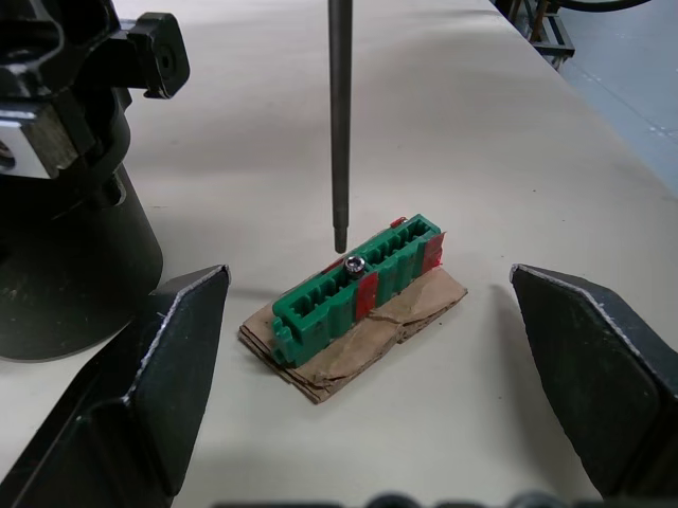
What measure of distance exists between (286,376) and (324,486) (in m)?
0.024

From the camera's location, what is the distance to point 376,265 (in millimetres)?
94

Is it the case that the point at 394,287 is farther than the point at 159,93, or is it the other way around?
the point at 394,287

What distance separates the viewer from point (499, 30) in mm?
230

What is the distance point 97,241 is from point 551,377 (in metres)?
0.095

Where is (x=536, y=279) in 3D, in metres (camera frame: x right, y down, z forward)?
(0.042, 0.006, 0.088)

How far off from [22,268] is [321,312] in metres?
0.056

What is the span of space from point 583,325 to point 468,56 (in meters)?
0.176

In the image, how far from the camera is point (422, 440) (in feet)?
0.274

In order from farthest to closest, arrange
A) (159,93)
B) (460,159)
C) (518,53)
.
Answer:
(518,53) → (460,159) → (159,93)

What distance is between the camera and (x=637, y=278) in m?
0.110

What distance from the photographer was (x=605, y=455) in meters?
0.065

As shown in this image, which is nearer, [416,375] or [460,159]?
[416,375]

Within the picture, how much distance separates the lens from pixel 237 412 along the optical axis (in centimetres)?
8.8

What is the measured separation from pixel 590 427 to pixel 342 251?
2.29 inches

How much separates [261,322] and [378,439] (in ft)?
0.121

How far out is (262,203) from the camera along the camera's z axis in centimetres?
13.0

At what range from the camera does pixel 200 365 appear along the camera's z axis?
0.265 feet

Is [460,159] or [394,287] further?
[460,159]

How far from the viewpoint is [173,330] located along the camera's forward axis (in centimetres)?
6.8

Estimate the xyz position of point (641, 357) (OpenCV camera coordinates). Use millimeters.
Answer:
(44, 15, 60)

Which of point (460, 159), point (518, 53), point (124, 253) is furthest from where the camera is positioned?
point (518, 53)

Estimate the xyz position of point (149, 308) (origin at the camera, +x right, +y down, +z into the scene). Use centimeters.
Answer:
(-3.3, 1.0, 7.2)
